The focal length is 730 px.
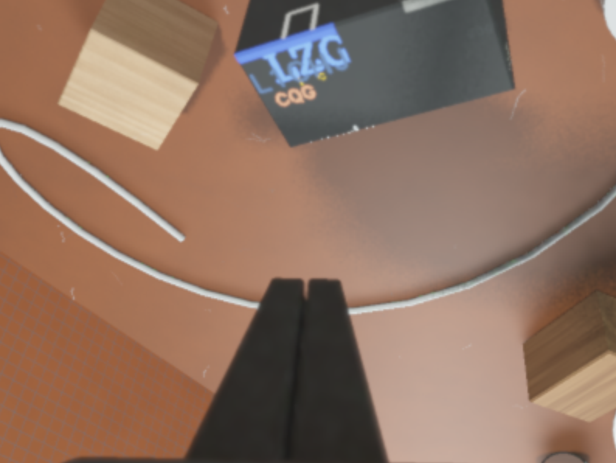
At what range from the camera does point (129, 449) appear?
73.3 centimetres

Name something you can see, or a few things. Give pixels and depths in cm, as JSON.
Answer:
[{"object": "block", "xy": [140, 61], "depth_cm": 21.6}, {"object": "box", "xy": [377, 19], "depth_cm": 17.3}]

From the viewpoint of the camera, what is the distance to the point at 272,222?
12.47 inches

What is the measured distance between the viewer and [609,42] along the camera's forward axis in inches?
9.14

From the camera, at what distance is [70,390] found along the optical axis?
27.57 inches

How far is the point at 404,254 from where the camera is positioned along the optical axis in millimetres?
324

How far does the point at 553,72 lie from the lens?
0.243 metres

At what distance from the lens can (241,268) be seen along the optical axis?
0.343 metres

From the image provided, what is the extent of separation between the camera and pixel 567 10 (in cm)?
22.5

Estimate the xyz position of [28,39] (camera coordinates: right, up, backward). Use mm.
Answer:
(-96, 66, -256)
